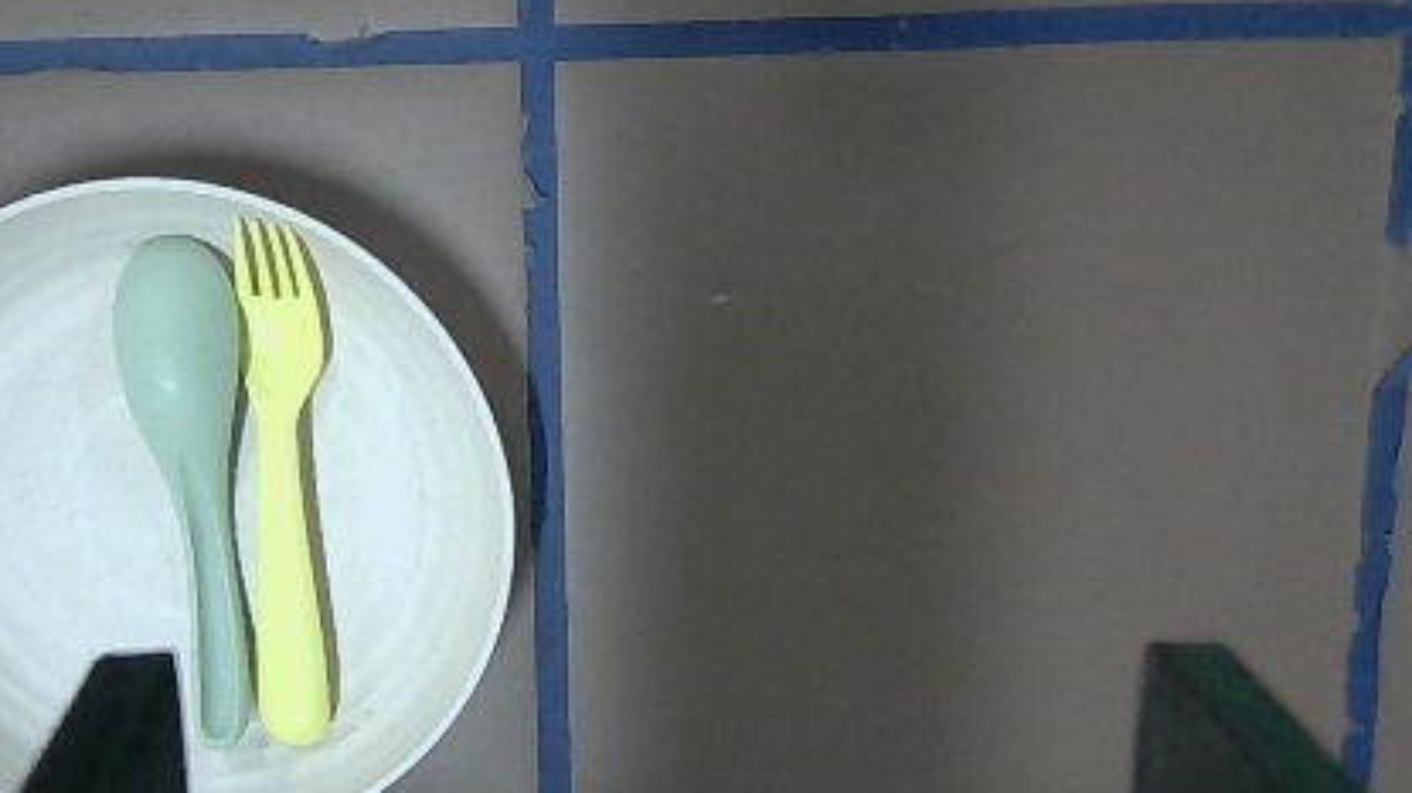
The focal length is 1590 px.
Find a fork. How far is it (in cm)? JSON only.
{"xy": [277, 284], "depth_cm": 44.6}
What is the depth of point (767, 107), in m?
0.441
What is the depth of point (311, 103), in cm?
44.8
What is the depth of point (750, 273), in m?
0.452
